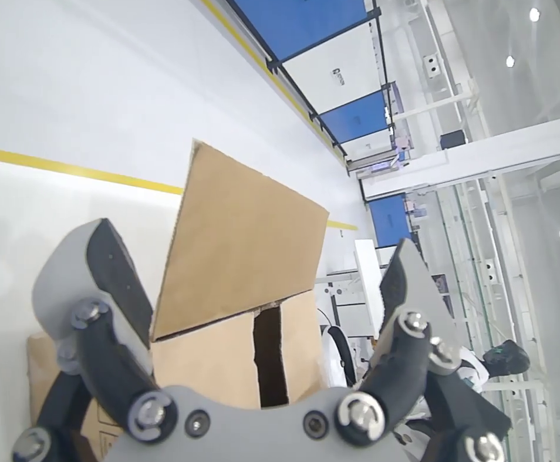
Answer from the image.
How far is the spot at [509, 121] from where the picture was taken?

Its depth is about 667.0 centimetres.

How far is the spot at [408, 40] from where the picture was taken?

Its depth is about 675.9 centimetres.

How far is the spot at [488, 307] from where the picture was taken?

Its depth is about 755.6 centimetres.

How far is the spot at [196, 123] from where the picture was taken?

Its depth is about 156.8 centimetres.

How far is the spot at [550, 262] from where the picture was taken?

Its depth is about 684.3 centimetres.

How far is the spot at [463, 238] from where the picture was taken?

Its depth is about 792.6 centimetres.

